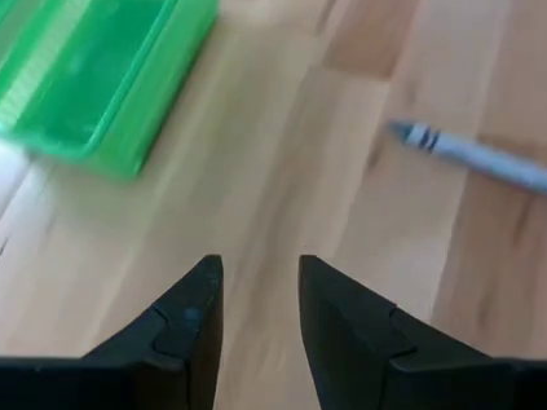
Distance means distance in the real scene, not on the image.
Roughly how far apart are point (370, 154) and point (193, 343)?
164 mm

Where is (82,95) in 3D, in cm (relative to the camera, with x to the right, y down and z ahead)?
(-11.6, -6.6, 24.1)

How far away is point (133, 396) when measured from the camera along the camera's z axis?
0.03 meters

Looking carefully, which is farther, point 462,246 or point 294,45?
point 294,45

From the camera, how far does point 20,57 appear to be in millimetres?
228

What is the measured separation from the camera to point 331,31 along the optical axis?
23.9 centimetres

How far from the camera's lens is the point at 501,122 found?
0.676ft

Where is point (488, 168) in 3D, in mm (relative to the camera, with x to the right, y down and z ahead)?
(93, -16, 195)

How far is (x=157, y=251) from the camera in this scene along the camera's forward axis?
0.20m

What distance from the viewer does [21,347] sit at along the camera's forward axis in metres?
0.19

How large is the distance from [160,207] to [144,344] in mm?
157

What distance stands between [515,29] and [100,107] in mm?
225

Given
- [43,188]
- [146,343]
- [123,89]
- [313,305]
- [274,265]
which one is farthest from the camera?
[43,188]

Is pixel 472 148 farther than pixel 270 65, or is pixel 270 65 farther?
pixel 270 65

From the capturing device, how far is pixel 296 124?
21.9 centimetres

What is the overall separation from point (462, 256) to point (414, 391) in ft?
0.47

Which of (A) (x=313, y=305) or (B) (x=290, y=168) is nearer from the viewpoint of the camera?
(A) (x=313, y=305)

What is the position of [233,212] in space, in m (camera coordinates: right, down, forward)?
(-0.020, 0.004, 0.205)

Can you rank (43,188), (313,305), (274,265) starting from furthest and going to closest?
(43,188)
(274,265)
(313,305)

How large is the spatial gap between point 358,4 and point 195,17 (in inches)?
3.67

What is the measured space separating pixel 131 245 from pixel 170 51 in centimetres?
10.0

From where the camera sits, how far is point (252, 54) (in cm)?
24.0

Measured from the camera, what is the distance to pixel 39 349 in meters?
0.19
